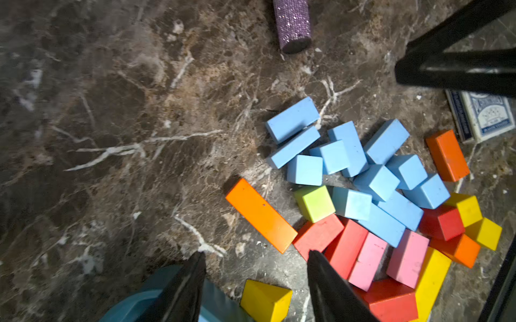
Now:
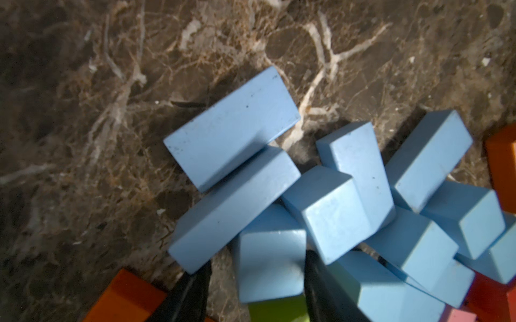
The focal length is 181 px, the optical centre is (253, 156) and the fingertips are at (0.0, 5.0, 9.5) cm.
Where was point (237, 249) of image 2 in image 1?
[294, 163]
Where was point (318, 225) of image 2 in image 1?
[326, 154]
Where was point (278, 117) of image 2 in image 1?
[310, 116]
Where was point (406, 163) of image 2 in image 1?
[372, 142]
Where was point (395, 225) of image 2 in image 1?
[367, 171]
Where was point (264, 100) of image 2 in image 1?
[305, 109]
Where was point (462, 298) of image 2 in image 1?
[417, 226]
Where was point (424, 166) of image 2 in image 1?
[382, 145]
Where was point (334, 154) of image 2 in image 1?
[334, 133]
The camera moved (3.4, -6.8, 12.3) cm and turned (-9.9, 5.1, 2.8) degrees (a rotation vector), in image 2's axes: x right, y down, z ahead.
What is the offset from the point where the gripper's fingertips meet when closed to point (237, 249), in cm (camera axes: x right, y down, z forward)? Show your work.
Same point in image 1: (294, 163)
Lens distortion: small
Corrected for the turn = (294, 163) rotated by (9.9, -5.1, -2.8) degrees = (277, 130)
Disparity in y = 130 - 249 = -119 px
Pixels from centre = 130 - 156 = -26 px
Depth = (focal length * move down - pixels from centre * move ahead) / disparity = (181 * (-6.8) - (-26) * 12.3) / (-119) = (-1230.8 - (-319.8)) / (-119) = -911 / (-119) = 7.7 cm
Right of the camera: about -0.7 cm
Down from the camera: about 3.7 cm
Offset = (right, down, depth) - fingertips = (-0.7, 3.7, 7.7) - (0.0, 5.0, 9.5) = (-0.7, -1.3, -1.8) cm
Between the fingers? no
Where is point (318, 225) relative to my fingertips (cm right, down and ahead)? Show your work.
Same point in image 1: (326, 154)
Lens distortion: small
Corrected for the turn = (326, 154) rotated by (9.9, -5.1, -2.8) degrees = (308, 120)
Disparity in y = 120 - 225 = -105 px
Pixels from centre = 120 - 156 = -36 px
Depth = (focal length * move down - pixels from centre * move ahead) / disparity = (181 * (-6.8) - (-36) * 12.3) / (-105) = (-1230.8 - (-442.8)) / (-105) = -788 / (-105) = 7.5 cm
Right of the camera: about 2.7 cm
Down from the camera: about 2.7 cm
Offset = (right, down, depth) - fingertips = (2.7, 2.7, 7.5) - (0.0, 5.0, 9.5) = (2.7, -2.3, -2.0) cm
Between the fingers? no
